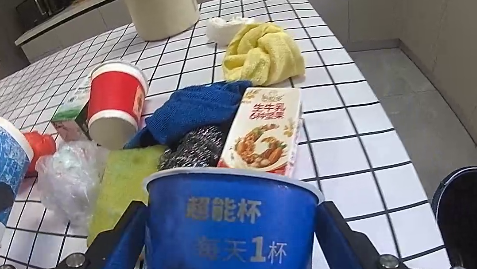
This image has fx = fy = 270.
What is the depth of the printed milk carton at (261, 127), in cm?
20.6
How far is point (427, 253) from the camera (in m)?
0.131
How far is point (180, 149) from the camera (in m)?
0.197
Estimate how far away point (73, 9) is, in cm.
154.4
